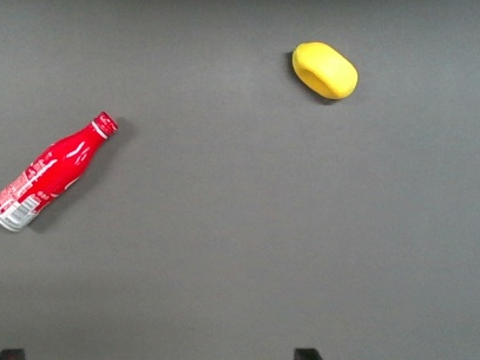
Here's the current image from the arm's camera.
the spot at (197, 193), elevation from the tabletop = 0.0 centimetres
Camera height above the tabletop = 59.5 centimetres
